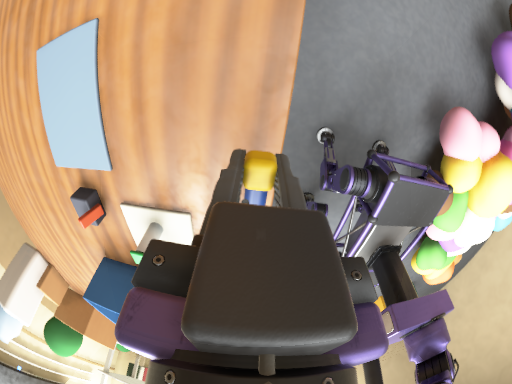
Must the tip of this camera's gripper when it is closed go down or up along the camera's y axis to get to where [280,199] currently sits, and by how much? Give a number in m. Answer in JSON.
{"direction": "down", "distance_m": 0.031}

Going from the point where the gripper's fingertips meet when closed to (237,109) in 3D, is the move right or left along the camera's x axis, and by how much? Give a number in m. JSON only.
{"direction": "left", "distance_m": 0.023}

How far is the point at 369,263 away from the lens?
633 mm

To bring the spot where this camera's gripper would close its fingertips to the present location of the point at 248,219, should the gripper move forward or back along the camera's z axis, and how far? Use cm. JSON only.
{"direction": "back", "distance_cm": 12.0}

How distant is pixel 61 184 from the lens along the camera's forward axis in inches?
10.23

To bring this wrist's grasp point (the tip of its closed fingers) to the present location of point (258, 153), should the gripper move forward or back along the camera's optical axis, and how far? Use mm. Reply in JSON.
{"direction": "back", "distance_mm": 24}

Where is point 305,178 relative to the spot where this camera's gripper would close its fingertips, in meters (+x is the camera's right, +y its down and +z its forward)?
(0.281, -0.050, 0.943)

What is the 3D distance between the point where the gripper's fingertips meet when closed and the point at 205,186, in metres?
0.114

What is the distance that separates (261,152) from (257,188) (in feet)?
0.088

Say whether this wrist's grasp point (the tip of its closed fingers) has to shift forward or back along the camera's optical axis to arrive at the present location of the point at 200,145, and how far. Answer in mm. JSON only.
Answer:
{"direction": "forward", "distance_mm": 54}

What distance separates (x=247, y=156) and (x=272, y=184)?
1.07 inches

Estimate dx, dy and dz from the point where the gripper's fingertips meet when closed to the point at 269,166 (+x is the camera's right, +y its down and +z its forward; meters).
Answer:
(0.006, 0.010, -0.033)

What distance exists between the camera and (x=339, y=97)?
83.4 centimetres

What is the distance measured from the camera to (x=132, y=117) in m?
0.198

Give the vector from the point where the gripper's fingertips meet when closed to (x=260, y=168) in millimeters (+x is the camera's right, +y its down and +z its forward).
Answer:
(0, 11, -32)

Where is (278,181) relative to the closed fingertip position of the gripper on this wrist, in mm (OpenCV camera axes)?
(12, 20, -38)

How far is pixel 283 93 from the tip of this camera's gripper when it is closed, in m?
0.080

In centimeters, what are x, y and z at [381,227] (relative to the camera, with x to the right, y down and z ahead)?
(43.3, 12.2, 57.9)

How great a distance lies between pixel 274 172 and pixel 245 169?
20 millimetres

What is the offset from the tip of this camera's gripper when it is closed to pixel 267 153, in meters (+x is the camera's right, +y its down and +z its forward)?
(0.005, -0.001, -0.023)
